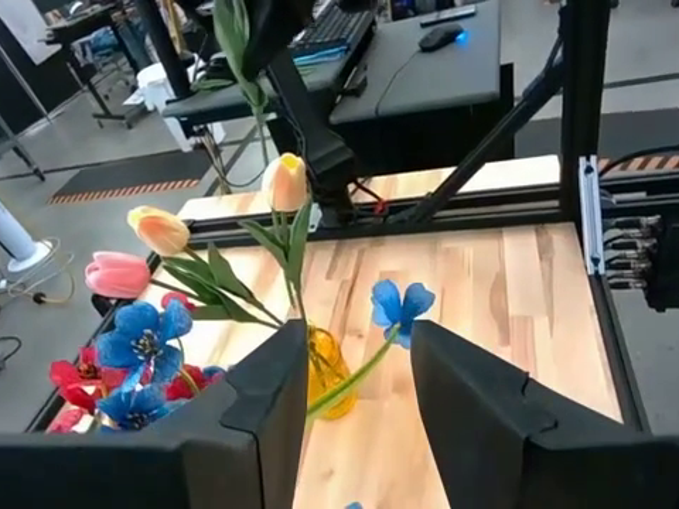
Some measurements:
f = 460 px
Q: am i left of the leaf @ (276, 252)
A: No
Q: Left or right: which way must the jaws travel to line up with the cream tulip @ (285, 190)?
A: Left
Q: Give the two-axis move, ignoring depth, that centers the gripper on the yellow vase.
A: Left 4 millimetres, down 207 millimetres
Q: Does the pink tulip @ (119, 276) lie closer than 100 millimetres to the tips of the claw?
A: No
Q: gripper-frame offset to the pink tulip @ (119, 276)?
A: Left 163 millimetres, down 75 millimetres, forward 224 millimetres
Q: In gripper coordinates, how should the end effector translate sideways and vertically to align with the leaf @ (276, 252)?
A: Left 48 millimetres, down 73 millimetres
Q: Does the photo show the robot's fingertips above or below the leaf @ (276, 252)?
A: Below
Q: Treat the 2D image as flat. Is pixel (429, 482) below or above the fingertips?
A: Below
